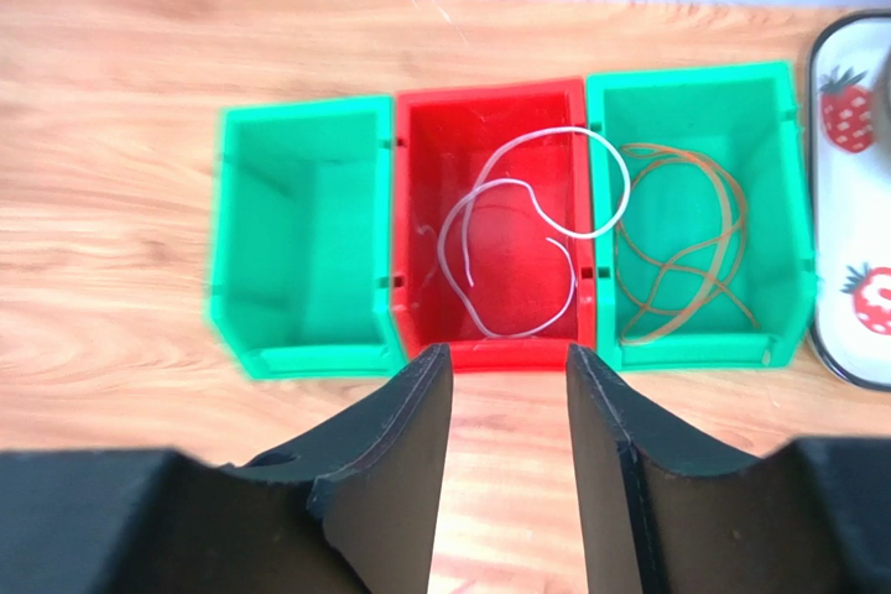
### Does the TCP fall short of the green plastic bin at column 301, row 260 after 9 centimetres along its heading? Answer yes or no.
Yes.

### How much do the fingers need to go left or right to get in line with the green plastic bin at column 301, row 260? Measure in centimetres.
Left by 16.1 centimetres.

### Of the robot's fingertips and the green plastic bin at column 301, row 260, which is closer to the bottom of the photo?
The robot's fingertips.

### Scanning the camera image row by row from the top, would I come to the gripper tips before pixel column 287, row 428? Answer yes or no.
Yes.

